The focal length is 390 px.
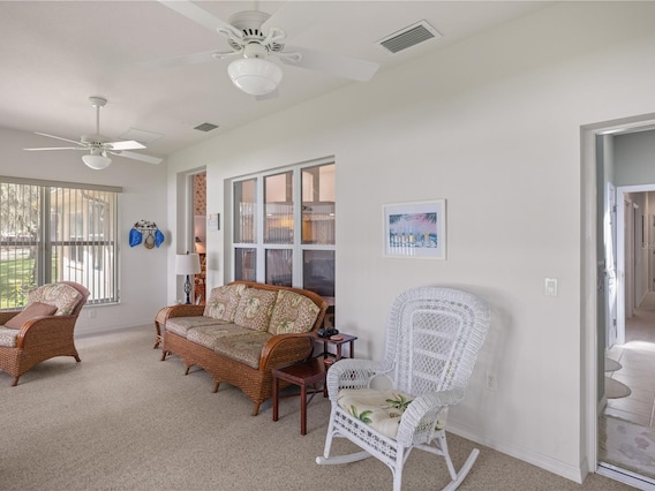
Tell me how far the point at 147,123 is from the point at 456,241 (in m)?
3.92

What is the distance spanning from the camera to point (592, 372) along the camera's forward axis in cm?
245

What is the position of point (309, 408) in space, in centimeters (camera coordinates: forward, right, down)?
(324, -15, 136)

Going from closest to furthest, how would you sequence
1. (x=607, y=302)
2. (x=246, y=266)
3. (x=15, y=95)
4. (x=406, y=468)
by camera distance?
(x=406, y=468), (x=607, y=302), (x=15, y=95), (x=246, y=266)

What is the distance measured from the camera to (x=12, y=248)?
4934 millimetres

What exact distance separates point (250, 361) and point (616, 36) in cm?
319

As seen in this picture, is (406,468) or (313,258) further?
(313,258)

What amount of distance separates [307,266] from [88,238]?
3590mm

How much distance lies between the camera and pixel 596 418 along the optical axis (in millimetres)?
2469

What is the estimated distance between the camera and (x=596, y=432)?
2449 mm

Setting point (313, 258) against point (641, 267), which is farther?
point (313, 258)

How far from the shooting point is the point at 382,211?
131 inches

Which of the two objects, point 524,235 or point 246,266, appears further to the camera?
point 246,266

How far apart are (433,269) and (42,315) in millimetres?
3995

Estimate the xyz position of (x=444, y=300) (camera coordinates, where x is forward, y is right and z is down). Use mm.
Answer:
(2628, 778, 366)

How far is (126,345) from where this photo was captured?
499cm

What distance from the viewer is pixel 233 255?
5.22 m

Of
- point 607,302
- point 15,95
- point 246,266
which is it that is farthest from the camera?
point 246,266

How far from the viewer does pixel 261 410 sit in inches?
125

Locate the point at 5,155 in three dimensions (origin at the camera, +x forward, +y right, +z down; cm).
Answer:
(480, -410, -115)

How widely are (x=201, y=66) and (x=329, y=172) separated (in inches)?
59.9

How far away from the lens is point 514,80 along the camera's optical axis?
8.52 feet

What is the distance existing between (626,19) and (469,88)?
887 millimetres
